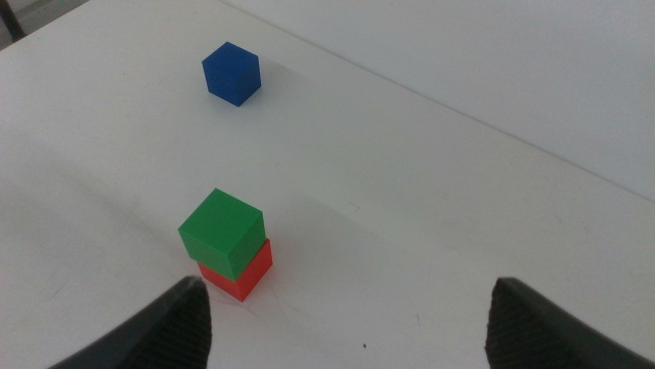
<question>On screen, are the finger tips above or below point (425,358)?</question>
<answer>above</answer>
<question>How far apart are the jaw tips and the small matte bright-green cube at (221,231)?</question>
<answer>approx. 28.4 centimeters</answer>
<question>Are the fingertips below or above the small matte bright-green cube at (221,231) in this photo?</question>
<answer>below</answer>
